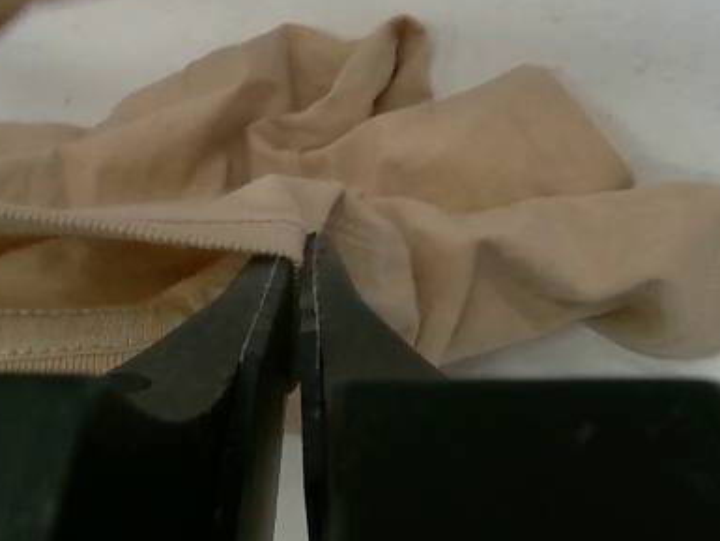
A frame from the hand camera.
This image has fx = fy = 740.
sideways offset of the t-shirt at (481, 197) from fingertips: 0.06 meters right
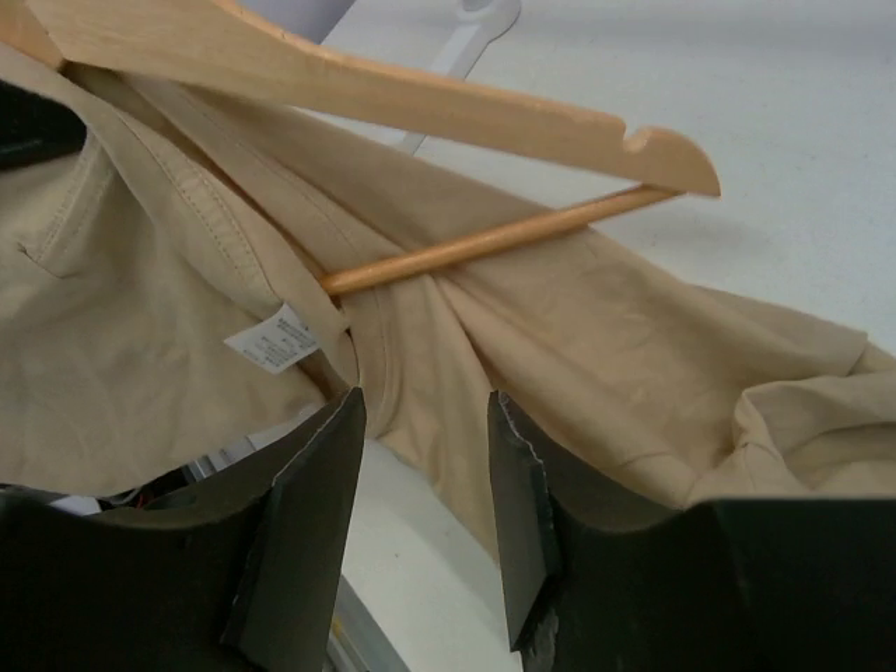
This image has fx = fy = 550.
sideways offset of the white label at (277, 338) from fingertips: 0.07 meters left
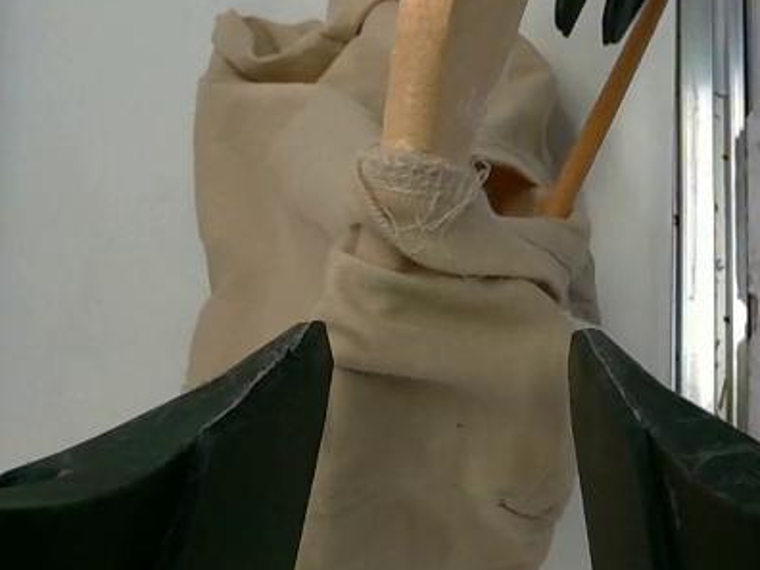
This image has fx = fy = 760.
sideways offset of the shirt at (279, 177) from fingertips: 0.11 meters left
